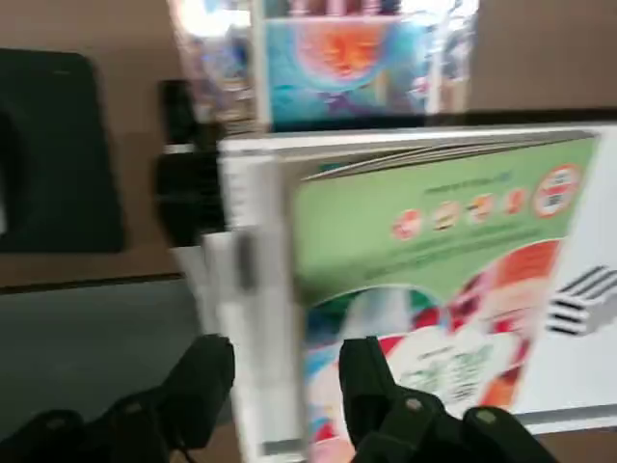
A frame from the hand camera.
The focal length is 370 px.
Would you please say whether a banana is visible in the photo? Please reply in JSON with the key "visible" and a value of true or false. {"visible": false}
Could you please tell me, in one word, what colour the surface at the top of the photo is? Brown
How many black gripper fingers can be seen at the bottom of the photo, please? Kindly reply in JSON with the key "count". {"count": 2}
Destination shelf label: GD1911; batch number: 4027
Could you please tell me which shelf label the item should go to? Shelf label GD1911
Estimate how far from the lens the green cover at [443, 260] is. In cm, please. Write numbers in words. Nineteen centimetres
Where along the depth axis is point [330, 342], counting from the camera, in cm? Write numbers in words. Nineteen centimetres
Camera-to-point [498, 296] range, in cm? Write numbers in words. Twenty-two centimetres
